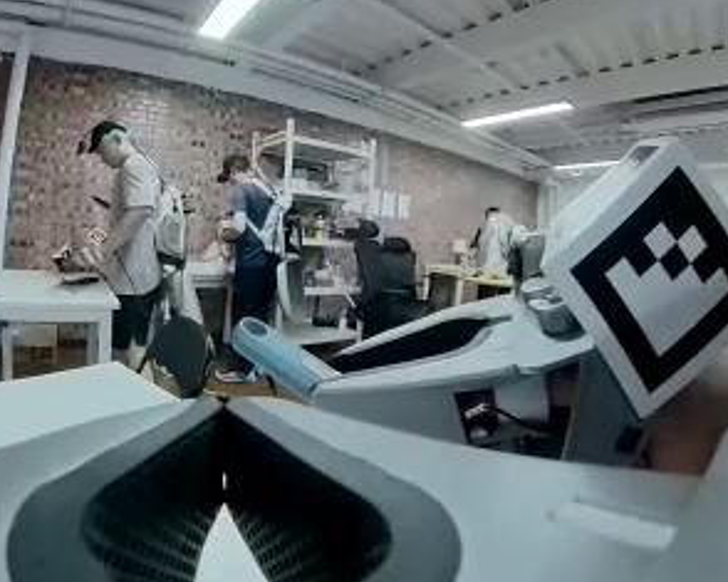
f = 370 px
(1) Checking: how far is the knife at 283,365 from my camera right now? Answer in m. Round it.
Solution: 0.2 meters
(2) how far away is point 60,147 from the camera in this shot
Answer in m. Round it.
Solution: 1.9 meters
(3) How far into the scene is point 234,130, counting from the camera? Answer in m. Round it.
Solution: 2.9 meters
(4) How far does point 340,40 lie from the point of view of this shot? Answer in m. Round it.
Solution: 3.0 meters
(5) How far back from the lens is point 30,338? Answer in m. Round it.
Solution: 1.8 meters
(6) Quick one: depth of point 179,172? Answer in m. Round it.
Solution: 2.6 meters
